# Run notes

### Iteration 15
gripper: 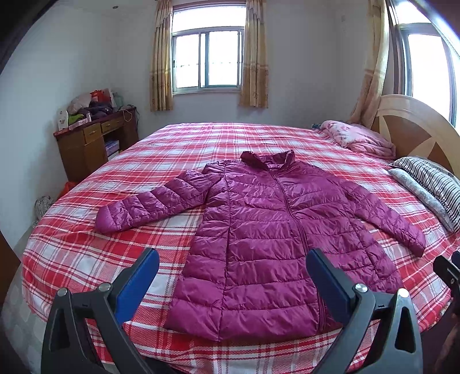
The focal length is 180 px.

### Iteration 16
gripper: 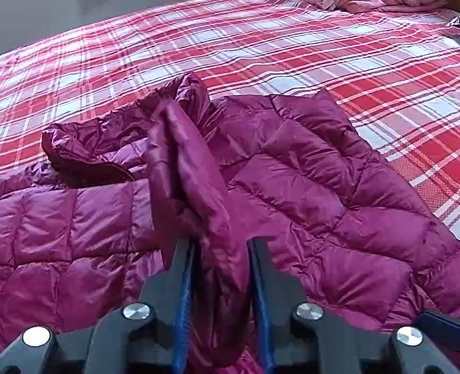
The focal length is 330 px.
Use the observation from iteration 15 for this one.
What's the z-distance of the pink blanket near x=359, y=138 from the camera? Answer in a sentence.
The distance from the camera to the pink blanket near x=359, y=138 is 92.9cm.
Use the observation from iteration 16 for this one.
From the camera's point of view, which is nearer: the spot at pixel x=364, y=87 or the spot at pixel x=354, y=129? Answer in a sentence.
Looking at the spot at pixel x=364, y=87 and the spot at pixel x=354, y=129, what sits nearer the lens is the spot at pixel x=354, y=129.
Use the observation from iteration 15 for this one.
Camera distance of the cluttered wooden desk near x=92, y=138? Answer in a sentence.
From the lens, the cluttered wooden desk near x=92, y=138 is about 137.5cm away.
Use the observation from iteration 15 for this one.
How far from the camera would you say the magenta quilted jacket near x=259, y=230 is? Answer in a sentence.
In camera coordinates, the magenta quilted jacket near x=259, y=230 has a depth of 35.1cm.
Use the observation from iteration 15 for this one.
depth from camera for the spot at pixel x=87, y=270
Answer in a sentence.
The picture puts the spot at pixel x=87, y=270 at a depth of 24.3cm.
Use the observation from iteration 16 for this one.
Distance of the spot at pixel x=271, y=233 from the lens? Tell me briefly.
The camera depth at the spot at pixel x=271, y=233 is 23.7cm.
